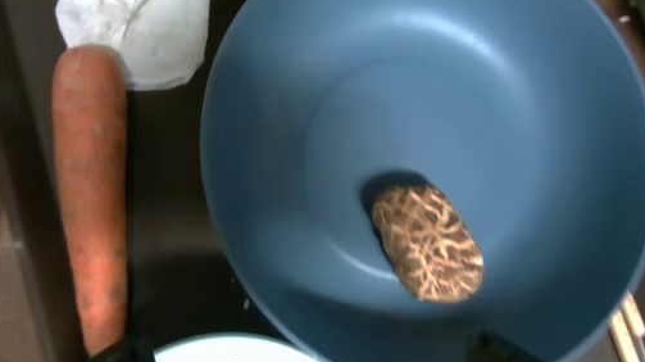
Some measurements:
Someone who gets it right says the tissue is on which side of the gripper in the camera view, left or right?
left
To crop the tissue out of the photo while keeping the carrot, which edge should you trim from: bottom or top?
top
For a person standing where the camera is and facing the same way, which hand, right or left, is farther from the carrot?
right
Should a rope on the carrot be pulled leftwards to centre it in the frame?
no
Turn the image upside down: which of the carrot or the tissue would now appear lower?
the tissue
